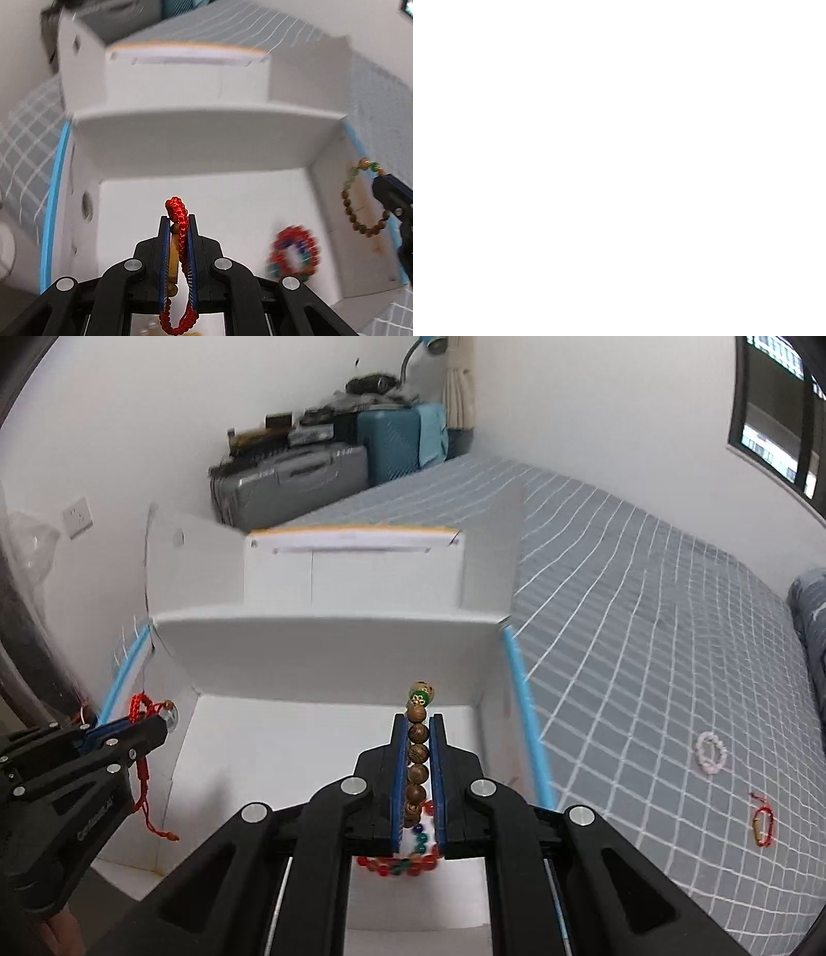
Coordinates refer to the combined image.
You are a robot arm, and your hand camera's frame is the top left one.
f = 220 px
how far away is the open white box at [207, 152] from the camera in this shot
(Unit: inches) 10.3 inches
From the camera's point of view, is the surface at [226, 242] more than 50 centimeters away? no
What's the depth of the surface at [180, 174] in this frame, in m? 0.293 meters
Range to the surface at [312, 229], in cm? 28.4 centimeters
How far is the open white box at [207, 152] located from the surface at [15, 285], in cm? 93.5 centimeters
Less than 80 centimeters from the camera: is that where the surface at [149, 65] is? yes
